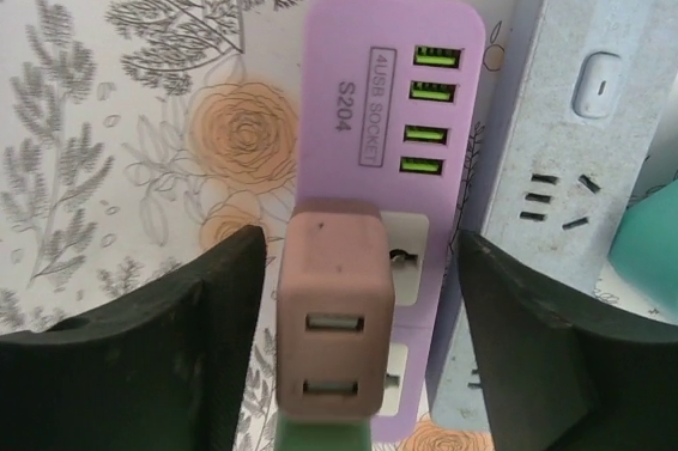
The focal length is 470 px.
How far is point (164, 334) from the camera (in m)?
0.077
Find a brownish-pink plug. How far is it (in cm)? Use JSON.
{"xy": [336, 311], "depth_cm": 10.0}
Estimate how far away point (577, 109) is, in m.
0.134
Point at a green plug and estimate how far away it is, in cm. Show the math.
Location: (326, 448)
Endpoints: (276, 439), (370, 439)
Apparent size = 370 − 276 = 94 px
Real size ≈ 2.4 cm
Distance = focal length × real size ÷ apparent size = 470 × 2.4 ÷ 94 = 12.0 cm
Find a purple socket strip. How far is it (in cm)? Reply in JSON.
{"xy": [374, 58], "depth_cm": 12.6}
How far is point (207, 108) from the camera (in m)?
0.161
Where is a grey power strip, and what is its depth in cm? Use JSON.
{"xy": [588, 95], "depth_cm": 13.2}
